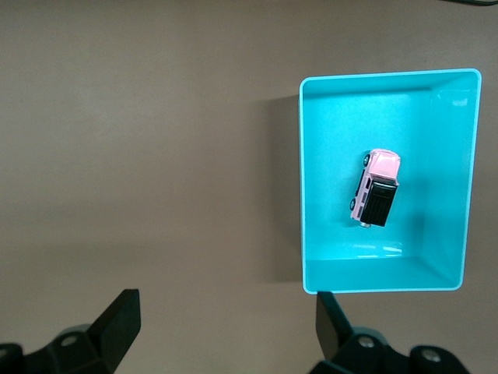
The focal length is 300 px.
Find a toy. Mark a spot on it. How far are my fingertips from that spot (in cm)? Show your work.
Where the fingertips would meet: at (231, 298), depth ≈ 16.4 cm
Toy: at (370, 204), depth ≈ 48.1 cm
Forward = object depth - fingertip depth = 48.1 - 16.4 = 31.7 cm
Right of the fingertips ≈ 20.3 cm
Down from the fingertips ≈ -3.4 cm
Distance = √(forward² + right² + down²) = √(31.7² + 20.3² + (-3.4)²) = 37.8 cm
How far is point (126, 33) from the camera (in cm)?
49.8
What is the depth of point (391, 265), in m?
0.528
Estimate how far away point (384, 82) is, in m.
0.424
